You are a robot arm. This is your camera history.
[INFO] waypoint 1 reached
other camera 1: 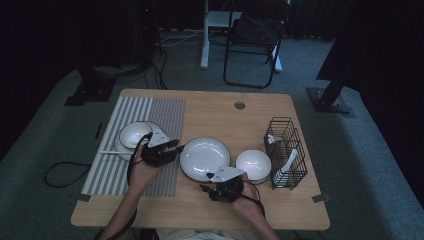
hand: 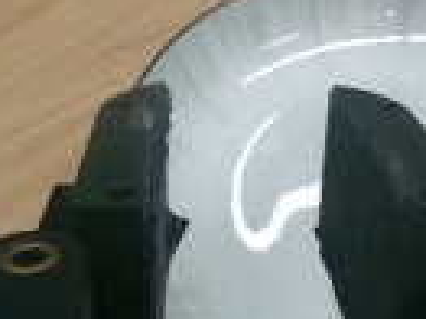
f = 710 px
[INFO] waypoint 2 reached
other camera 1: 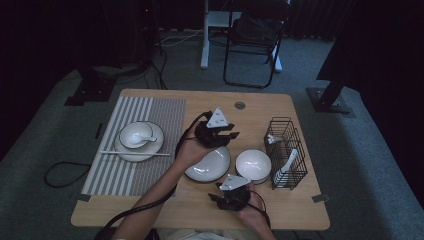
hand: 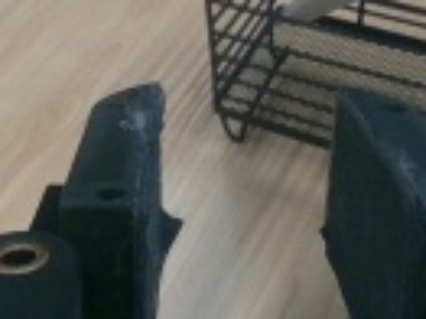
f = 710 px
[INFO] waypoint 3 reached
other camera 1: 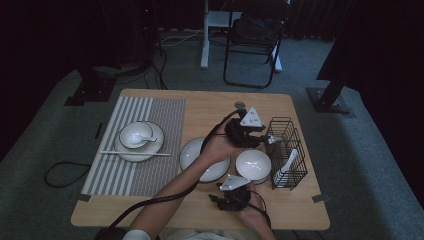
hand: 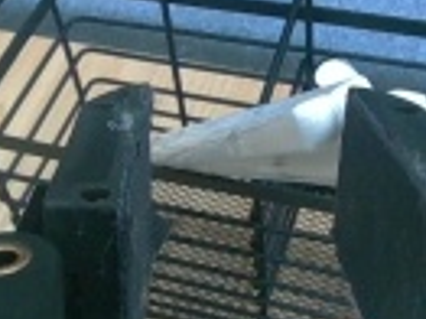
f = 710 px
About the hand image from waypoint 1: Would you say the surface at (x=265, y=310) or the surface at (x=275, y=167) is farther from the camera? the surface at (x=275, y=167)
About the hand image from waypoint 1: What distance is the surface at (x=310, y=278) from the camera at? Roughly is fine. The depth is 8 inches.
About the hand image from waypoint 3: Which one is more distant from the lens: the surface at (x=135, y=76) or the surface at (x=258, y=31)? I think the surface at (x=258, y=31).
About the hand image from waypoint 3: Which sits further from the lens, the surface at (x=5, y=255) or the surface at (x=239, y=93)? That would be the surface at (x=239, y=93).
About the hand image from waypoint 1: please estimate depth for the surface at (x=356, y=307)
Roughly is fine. Somewhere near 4 inches.
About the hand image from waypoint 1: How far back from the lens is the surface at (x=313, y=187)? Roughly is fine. 9 inches.
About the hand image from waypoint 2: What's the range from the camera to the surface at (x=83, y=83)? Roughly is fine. Looks like 15 inches.
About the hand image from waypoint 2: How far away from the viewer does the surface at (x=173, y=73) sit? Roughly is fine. Roughly 15 inches.
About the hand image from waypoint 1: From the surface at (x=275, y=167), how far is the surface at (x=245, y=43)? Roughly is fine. About 2 inches, straight-line.
